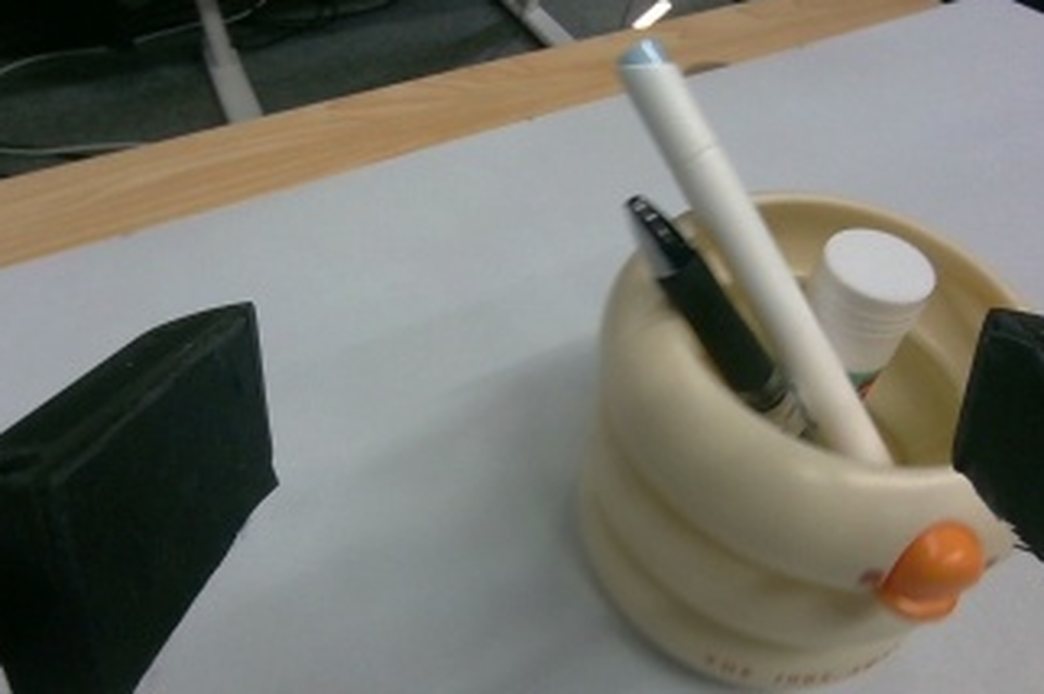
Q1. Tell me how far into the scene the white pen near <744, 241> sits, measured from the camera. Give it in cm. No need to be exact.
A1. 16cm.

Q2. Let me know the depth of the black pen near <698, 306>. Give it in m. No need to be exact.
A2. 0.14m.

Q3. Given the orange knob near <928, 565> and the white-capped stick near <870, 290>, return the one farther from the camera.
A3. The white-capped stick.

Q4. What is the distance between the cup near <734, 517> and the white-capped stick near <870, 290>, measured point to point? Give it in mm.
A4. 61mm.

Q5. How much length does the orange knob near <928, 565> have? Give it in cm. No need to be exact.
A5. 2cm.

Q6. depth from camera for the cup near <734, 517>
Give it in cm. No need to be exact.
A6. 13cm.

